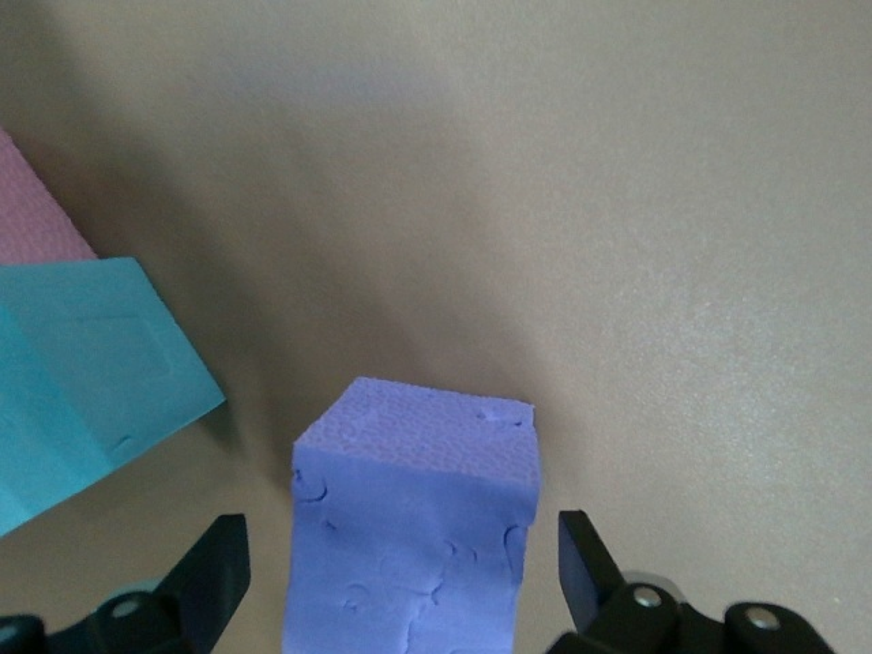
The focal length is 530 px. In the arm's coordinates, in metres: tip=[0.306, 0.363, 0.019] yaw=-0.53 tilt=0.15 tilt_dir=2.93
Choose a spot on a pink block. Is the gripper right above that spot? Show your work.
Pink block: pixel (37, 235)
Where the gripper would land: (404, 521)
Gap right in the image ~ -0.118 m
Gap up in the image ~ 0.090 m
Image right, in the arm's axes = (cos(yaw), sin(yaw)) = (cos(-0.53), sin(-0.53)) = (0.863, -0.506)
Image up, in the arm's axes = (-sin(yaw), cos(yaw)) = (0.506, 0.863)
Move = gap right * image right + gap up * image up = -0.118 * (0.863, -0.506) + 0.090 * (0.506, 0.863) = (-0.056, 0.137) m
New position = tip + move = (0.306, 0.363) + (-0.056, 0.137) = (0.250, 0.500) m
Distance to move = sqrt((-0.056)**2 + 0.137**2) = 0.148 m
Lined up (within 0.02 m)? 0.148 >= 0.02, so no
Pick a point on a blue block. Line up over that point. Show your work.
Blue block: pixel (416, 480)
Where the gripper would land: (404, 521)
Gap right in the image ~ 0.010 m
Gap up in the image ~ 0.030 m
Image right, in the arm's axes = (cos(yaw), sin(yaw)) = (cos(-0.53), sin(-0.53)) = (0.863, -0.506)
Image up, in the arm's axes = (-sin(yaw), cos(yaw)) = (0.506, 0.863)
Move = gap right * image right + gap up * image up = 0.010 * (0.863, -0.506) + 0.030 * (0.506, 0.863) = (0.024, 0.021) m
New position = tip + move = (0.306, 0.363) + (0.024, 0.021) = (0.330, 0.384) m
Distance to move = sqrt(0.024**2 + 0.021**2) = 0.032 m
Lined up before the move (within 0.02 m)? 0.032 >= 0.02, so no
